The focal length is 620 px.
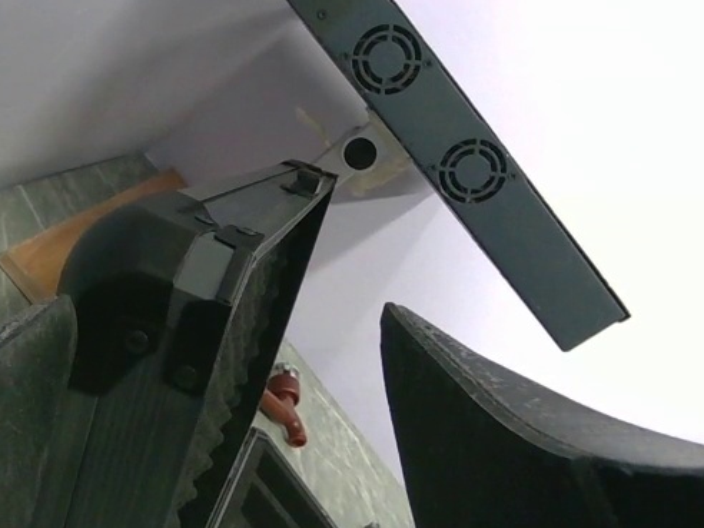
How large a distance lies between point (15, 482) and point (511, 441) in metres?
0.086

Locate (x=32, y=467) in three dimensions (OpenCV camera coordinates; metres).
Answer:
(-0.062, 0.040, 0.114)

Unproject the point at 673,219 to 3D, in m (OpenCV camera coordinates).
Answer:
(0.403, -0.058, 0.858)

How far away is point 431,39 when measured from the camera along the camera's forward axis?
794mm

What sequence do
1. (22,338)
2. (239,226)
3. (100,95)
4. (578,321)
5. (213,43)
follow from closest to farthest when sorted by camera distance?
(22,338), (239,226), (578,321), (100,95), (213,43)

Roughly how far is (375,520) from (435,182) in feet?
1.737

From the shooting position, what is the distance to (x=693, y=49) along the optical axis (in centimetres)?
80.3

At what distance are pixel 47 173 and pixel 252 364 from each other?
265 millimetres

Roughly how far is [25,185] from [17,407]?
0.459m

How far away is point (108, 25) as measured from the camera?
35.1 cm

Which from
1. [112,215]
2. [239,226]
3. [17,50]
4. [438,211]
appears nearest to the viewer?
[112,215]

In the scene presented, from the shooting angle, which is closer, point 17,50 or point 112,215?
point 112,215

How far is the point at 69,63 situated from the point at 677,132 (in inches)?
29.27

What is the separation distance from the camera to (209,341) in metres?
0.147

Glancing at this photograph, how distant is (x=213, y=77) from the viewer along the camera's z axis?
0.716 meters

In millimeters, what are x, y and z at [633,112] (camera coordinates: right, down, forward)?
(343, -189, 822)

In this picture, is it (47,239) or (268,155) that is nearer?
(47,239)

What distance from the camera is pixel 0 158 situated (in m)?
0.398

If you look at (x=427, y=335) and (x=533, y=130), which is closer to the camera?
(x=427, y=335)

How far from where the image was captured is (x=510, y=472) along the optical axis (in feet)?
0.259

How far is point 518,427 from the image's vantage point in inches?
3.16

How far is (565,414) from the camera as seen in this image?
0.088 m

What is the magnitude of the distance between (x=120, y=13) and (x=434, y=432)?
334mm
